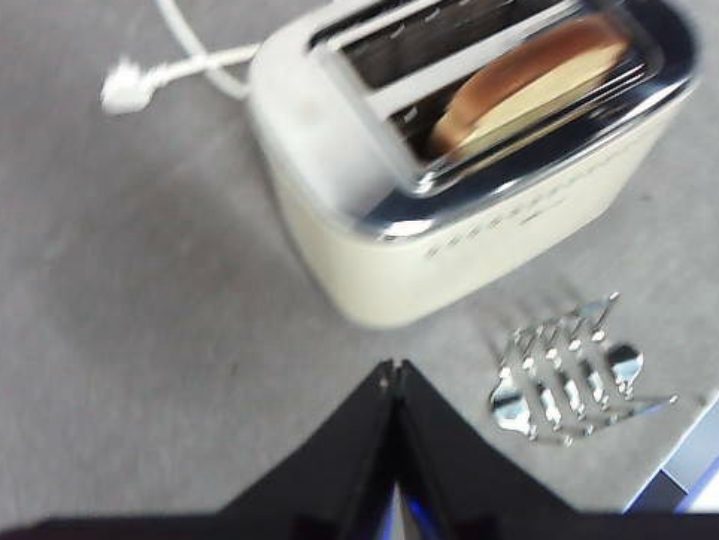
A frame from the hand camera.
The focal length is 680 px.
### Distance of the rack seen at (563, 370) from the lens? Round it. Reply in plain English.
The rack seen at (563, 370) is at a depth of 48 centimetres.

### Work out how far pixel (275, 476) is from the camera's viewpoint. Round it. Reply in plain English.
Measured from the camera, pixel (275, 476) is 9 centimetres away.

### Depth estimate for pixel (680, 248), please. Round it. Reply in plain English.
In camera coordinates, pixel (680, 248) has a depth of 52 centimetres.

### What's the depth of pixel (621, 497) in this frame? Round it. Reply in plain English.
Pixel (621, 497) lies at roughly 45 centimetres from the camera.

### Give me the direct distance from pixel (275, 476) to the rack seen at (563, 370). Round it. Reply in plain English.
Pixel (275, 476) and the rack seen at (563, 370) sit about 43 centimetres from each other.

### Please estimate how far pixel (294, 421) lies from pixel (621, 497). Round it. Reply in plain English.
As the crow flies, pixel (294, 421) to pixel (621, 497) is 23 centimetres.

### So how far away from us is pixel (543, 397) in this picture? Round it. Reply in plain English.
The photo places pixel (543, 397) at a depth of 48 centimetres.

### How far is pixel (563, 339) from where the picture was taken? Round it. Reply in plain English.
Pixel (563, 339) lies at roughly 49 centimetres from the camera.

